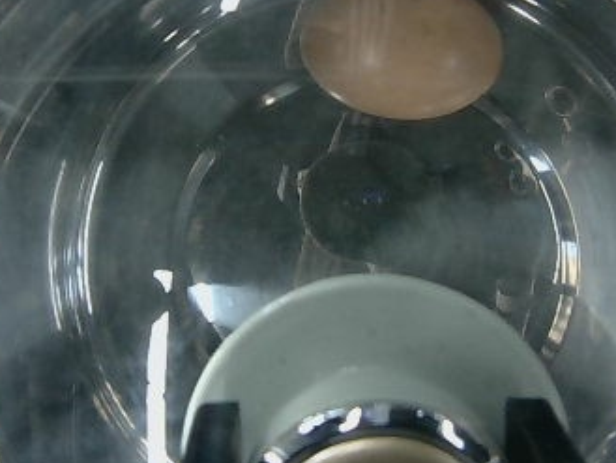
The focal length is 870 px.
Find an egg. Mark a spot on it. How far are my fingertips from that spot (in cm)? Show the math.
Where the fingertips would meet: pixel (371, 449), depth ≈ 16.0 cm
Egg: pixel (403, 45), depth ≈ 25.7 cm
Forward = object depth − fingertip depth = 25.7 − 16.0 = 9.7 cm
Right of the fingertips ≈ 1.6 cm
Down from the fingertips ≈ -8.3 cm
Total distance = √(forward² + right² + down²) = √(9.7² + 1.6² + (-8.3)²) = 12.9 cm
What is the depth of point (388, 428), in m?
0.13
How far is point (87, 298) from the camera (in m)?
0.26
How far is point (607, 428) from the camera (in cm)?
26.8
